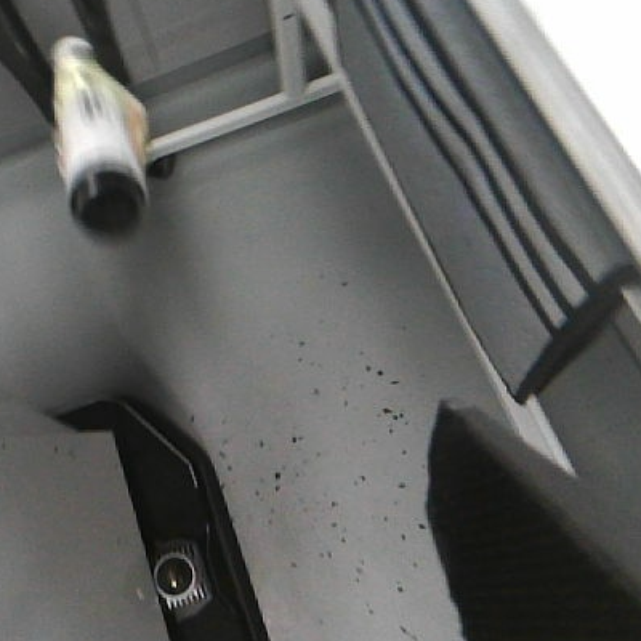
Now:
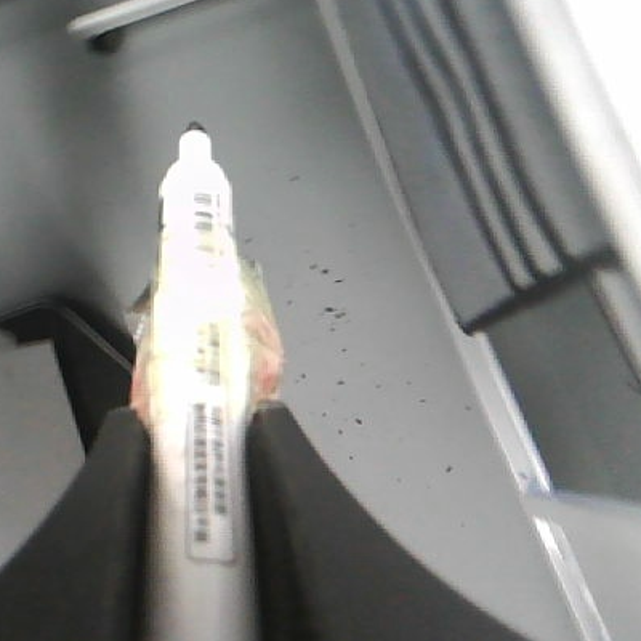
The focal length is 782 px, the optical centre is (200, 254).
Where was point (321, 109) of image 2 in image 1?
[366, 220]
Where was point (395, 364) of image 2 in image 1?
hidden
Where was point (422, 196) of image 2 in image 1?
[459, 263]
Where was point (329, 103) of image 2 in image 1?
[373, 214]
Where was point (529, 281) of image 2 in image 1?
[564, 319]
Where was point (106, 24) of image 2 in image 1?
[161, 151]
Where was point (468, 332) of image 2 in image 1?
[521, 401]
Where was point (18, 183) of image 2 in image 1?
[80, 293]
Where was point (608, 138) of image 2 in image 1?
[596, 135]
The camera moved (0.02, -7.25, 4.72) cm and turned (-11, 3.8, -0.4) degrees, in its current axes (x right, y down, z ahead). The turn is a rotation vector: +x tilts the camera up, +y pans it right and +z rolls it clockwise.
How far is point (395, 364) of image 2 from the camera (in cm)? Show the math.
In image 1: hidden, so can't triangulate
Depth by eye ~ 108.1 cm
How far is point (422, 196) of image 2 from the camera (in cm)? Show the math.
In image 1: (459, 263)
Lens distortion: small
Corrected for the turn = (459, 263) rotated by (11, -3.8, 0.4) degrees = (407, 114)
Shift in y = 114 - 196 = -82 px
Pixels from centre = 114 - 254 = -140 px
Depth = (focal length * move down - pixels from centre * move ahead) / shift = (782 * (-7.25) - (-140) * 4.72) / (-82) = (-5669.5 - (-660.8)) / (-82) = -5008.7 / (-82) = 61.1 cm
